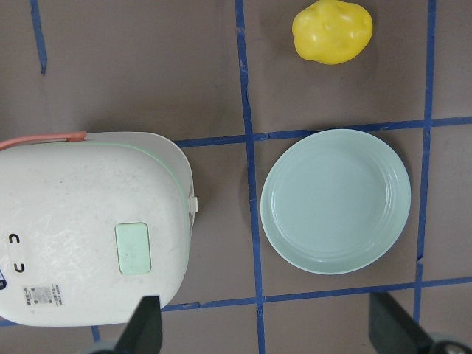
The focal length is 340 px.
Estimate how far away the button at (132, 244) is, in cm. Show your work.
Actual span ≈ 4.4 cm
Edge pixels: (130, 223), (135, 274)
Apparent span = √((135 − 130)² + (274 − 223)²) = 51 px
Distance = focal length × actual span / apparent span = 340 × 4.4 / 51 = 29.3 cm
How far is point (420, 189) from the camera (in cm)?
47.6
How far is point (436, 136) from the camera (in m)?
0.460
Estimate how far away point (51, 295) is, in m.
0.285
